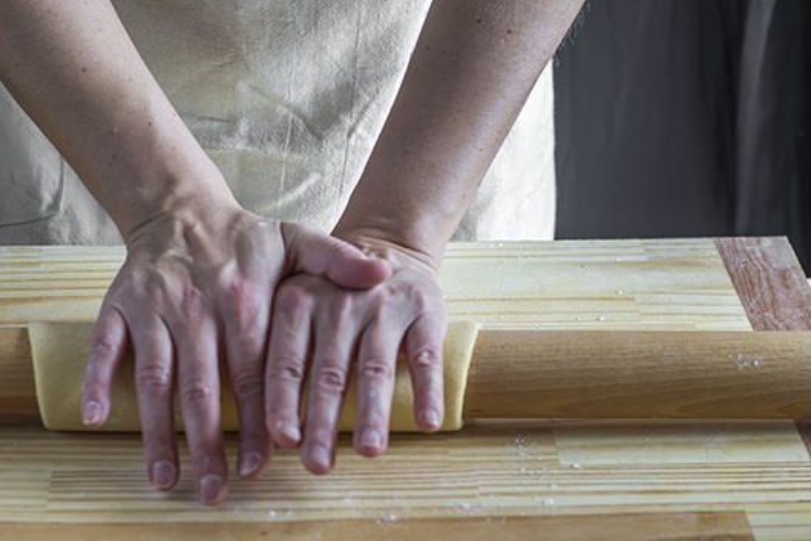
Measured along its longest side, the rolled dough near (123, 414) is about 0.21 m.
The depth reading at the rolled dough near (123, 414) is 1.08 m.
